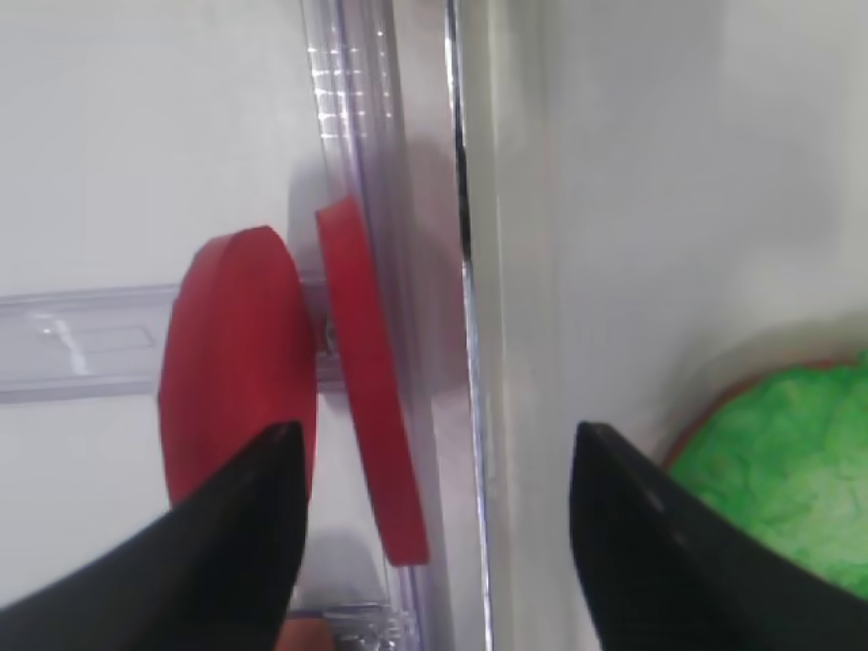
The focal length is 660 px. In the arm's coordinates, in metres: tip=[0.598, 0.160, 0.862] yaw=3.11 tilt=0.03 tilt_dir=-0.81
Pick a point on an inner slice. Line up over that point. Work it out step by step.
Inner slice: pixel (373, 393)
Where the gripper would land: (442, 299)
Gap right in the image ≈ -0.011 m
Gap up in the image ≈ 0.014 m (as if seen from straight overhead; perspective puts the point's pixel below the landing spot)
Image right, in the arm's axes = (cos(yaw), sin(yaw)) = (cos(3.11), sin(3.11)) = (-1.000, 0.032)
Image up, in the arm's axes = (-sin(yaw), cos(yaw)) = (-0.032, -1.000)
Move = gap right * image right + gap up * image up = -0.011 * (-1.000, 0.032) + 0.014 * (-0.032, -1.000) = (0.011, -0.014) m
Goal = tip + move = (0.598, 0.160) + (0.011, -0.014) = (0.609, 0.146) m
Distance to move = sqrt(0.011^2 + (-0.014)^2) = 0.018 m
Lined up already (within 0.02 m)? 0.018 < 0.02, so yes
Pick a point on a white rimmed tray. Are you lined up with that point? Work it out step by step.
White rimmed tray: pixel (570, 204)
Where the gripper would land: (442, 299)
Gap right in the image ≈ 0.035 m
Gap up in the image ≈ 0.029 m
Image right, in the arm's axes = (cos(yaw), sin(yaw)) = (cos(3.11), sin(3.11)) = (-1.000, 0.032)
Image up, in the arm's axes = (-sin(yaw), cos(yaw)) = (-0.032, -1.000)
Move = gap right * image right + gap up * image up = 0.035 * (-1.000, 0.032) + 0.029 * (-0.032, -1.000) = (-0.036, -0.028) m
Goal = tip + move = (0.598, 0.160) + (-0.036, -0.028) = (0.562, 0.132) m
Distance to move = sqrt((-0.036)^2 + (-0.028)^2) = 0.046 m
Lined up (within 0.02 m)? 0.046 >= 0.02, so no
